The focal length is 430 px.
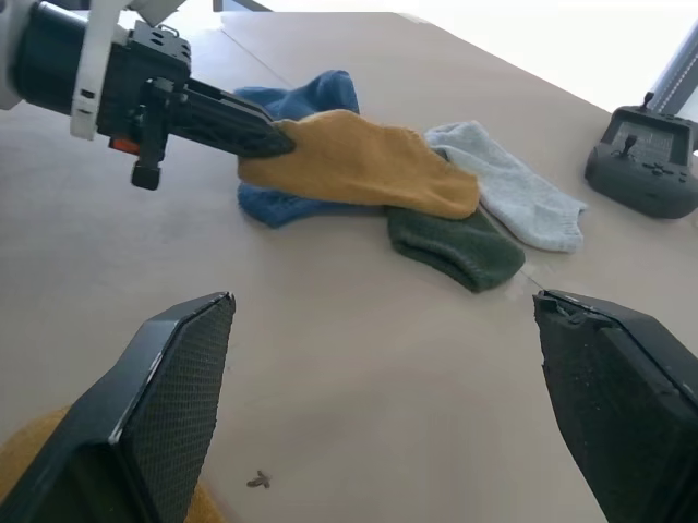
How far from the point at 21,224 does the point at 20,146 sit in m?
0.090

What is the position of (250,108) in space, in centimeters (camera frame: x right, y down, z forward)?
(-5.6, -9.2, 25.7)

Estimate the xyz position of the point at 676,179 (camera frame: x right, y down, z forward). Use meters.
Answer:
(0.284, -0.070, 0.357)

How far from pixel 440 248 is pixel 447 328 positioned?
0.188ft

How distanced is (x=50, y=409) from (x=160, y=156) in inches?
5.20

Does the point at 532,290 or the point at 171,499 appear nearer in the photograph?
the point at 171,499

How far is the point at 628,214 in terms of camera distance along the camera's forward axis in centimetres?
37.5

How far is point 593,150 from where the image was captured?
0.392 metres

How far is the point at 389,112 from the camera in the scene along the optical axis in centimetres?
44.4

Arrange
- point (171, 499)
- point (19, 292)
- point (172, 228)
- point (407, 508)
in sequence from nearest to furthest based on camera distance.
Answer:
point (171, 499) → point (407, 508) → point (19, 292) → point (172, 228)

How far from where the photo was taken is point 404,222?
28.9 cm

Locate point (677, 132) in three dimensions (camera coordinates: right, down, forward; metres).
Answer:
(0.360, -0.139, 0.451)

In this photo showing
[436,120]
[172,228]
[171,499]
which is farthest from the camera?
[436,120]

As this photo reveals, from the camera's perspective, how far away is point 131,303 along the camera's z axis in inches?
8.56

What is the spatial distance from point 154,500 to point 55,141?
33.0 cm

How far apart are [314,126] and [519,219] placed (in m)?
0.165

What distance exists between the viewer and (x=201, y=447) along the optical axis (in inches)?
3.12

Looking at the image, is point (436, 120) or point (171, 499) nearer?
point (171, 499)

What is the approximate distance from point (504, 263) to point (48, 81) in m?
0.272

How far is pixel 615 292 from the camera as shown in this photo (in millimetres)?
290

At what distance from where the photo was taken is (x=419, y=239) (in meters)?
0.280

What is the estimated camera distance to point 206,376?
0.274 ft

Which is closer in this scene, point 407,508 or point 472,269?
point 407,508
